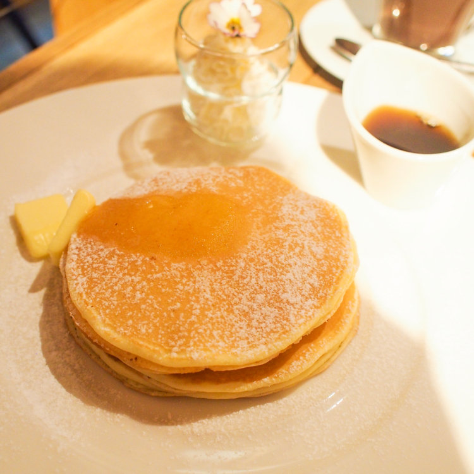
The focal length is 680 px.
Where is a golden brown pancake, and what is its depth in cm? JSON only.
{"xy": [205, 275], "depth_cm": 25.8}
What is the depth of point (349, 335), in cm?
27.8
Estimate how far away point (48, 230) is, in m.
0.292
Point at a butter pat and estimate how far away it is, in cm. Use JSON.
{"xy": [70, 223], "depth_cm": 28.1}
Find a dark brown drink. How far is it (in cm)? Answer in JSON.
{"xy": [409, 131], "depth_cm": 32.8}
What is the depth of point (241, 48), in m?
0.327
